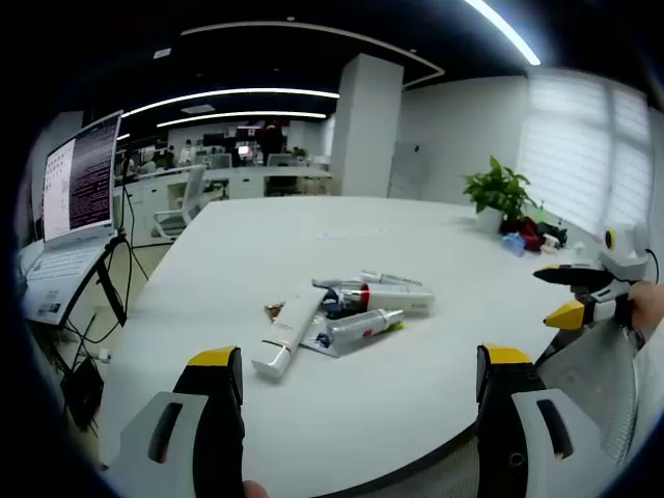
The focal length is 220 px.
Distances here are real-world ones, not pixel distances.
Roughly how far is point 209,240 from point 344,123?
8.612ft

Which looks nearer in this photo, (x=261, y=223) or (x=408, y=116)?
(x=261, y=223)

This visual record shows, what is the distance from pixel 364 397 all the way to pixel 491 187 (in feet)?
3.521

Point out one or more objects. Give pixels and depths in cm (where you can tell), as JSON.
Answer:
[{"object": "skincare tubes", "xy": [348, 306], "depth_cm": 34.9}, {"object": "blinds", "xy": [581, 135]}, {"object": "potted plant", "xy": [500, 192], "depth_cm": 84.0}, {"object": "white tabletop", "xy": [415, 259], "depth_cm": 57.0}]

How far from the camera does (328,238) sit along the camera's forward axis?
64.2cm

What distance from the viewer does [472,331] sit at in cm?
33.2

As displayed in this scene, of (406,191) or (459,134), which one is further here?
(406,191)

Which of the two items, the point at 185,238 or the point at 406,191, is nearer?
the point at 185,238

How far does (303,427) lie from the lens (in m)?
0.174

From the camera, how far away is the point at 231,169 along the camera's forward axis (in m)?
2.635

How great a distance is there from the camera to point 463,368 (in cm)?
25.9

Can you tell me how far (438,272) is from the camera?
521 mm

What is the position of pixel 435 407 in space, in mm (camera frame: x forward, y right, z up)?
(205, 99, -184)

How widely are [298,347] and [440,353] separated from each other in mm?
208

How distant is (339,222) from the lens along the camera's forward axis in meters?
0.786

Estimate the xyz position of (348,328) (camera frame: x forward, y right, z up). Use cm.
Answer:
(28.1, -0.7, -9.7)

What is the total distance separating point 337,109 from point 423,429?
3.419 meters

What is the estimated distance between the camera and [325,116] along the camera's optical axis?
556.2 cm
